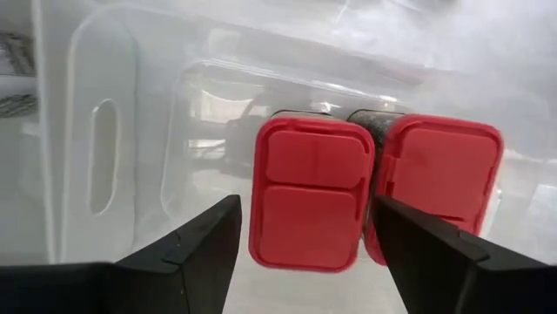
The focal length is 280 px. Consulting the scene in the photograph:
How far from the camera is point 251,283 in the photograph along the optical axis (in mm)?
222

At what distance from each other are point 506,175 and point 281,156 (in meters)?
0.181

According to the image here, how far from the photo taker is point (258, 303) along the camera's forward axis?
22.6 cm

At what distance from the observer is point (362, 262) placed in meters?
0.215

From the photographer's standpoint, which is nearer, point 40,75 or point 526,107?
point 40,75

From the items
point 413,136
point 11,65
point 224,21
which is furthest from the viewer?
point 224,21

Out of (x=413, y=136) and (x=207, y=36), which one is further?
(x=207, y=36)

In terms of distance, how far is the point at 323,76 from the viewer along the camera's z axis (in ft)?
0.610

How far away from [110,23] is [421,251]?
0.215 m

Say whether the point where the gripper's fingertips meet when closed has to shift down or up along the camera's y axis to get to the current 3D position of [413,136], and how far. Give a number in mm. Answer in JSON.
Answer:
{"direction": "up", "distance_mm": 27}

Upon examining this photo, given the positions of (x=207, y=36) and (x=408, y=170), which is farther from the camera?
(x=207, y=36)

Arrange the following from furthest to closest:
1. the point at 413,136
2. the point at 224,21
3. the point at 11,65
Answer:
1. the point at 224,21
2. the point at 11,65
3. the point at 413,136

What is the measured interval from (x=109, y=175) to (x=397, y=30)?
0.192 metres

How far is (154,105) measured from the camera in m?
0.193

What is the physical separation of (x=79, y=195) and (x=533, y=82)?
27.3 cm

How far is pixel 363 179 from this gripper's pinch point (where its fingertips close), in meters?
0.023

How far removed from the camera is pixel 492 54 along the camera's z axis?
18.1 cm

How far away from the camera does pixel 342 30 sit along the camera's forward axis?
7.07 inches

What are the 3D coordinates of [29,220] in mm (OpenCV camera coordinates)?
(-194, 47, 212)

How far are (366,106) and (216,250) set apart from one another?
14.8cm

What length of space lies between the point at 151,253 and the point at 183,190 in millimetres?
151

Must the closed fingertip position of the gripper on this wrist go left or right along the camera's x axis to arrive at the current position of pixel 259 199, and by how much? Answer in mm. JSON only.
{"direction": "left", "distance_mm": 20}

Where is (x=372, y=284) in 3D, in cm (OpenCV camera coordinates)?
(6.9, 9.9, 22.0)

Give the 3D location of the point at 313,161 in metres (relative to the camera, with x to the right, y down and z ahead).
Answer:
(0.012, 0.002, 0.111)

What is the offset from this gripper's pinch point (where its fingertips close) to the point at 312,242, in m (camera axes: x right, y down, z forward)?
(0.001, 0.017, 0.009)

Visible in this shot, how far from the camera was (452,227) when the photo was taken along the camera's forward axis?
77 millimetres

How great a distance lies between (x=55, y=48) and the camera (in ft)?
0.362
